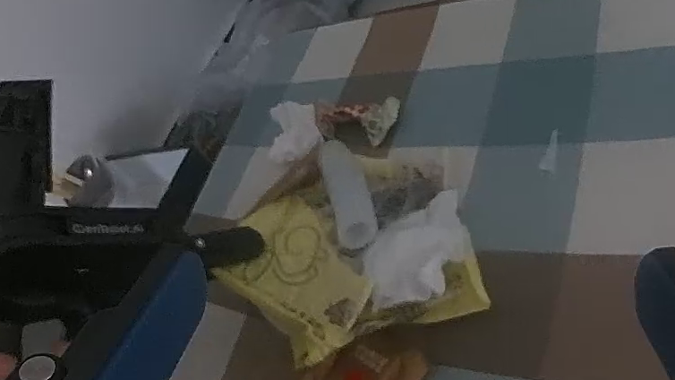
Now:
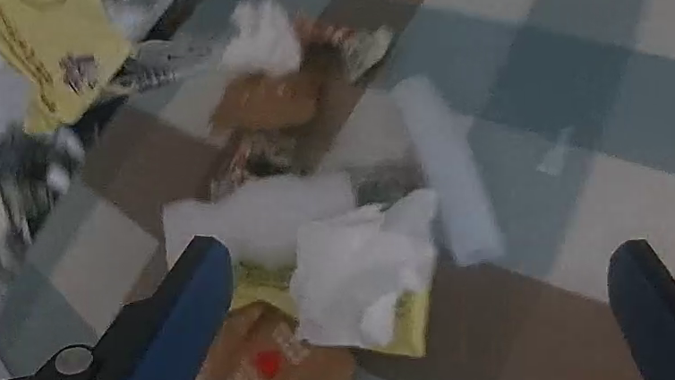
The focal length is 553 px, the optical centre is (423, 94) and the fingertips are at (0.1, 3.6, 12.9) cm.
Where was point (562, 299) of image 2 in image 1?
[582, 263]
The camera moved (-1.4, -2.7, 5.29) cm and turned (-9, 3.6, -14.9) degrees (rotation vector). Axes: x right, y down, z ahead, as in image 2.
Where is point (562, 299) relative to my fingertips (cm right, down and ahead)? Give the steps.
In image 1: (582, 263)
Lens distortion: large, but it mostly cancels out here
Without the rotation = (582, 263) rotated by (9, -3.6, 14.9) degrees = (505, 199)
Shift in y = 199 - 299 = -100 px
Pixels from centre = 199 - 94 = 105 px
Depth = (focal length * move down - pixels from centre * move ahead) / shift = (553 * (-2.7) - 105 * 5.29) / (-100) = (-1493.1 - 555.45) / (-100) = -2048.55 / (-100) = 20.5 cm
Right of the camera ~ 5.5 cm
Down from the camera ~ 8.1 cm
From the fingertips = (right, down, depth) - fingertips = (5.5, 8.1, 20.5) - (0.1, 3.6, 12.9) = (5.4, 4.5, 7.6) cm
Would the fingertips close on that exact spot? no
